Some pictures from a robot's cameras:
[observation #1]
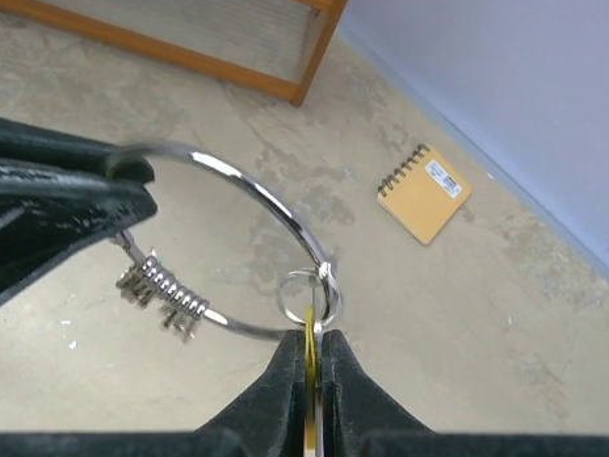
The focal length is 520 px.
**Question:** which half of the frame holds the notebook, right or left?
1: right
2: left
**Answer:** 1

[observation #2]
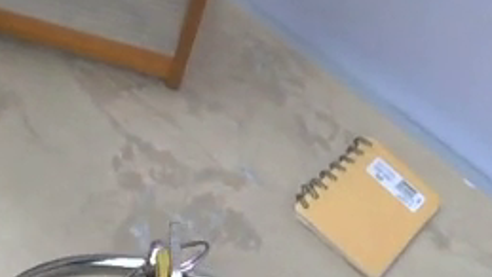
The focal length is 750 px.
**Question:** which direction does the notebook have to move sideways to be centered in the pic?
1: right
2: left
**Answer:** 2

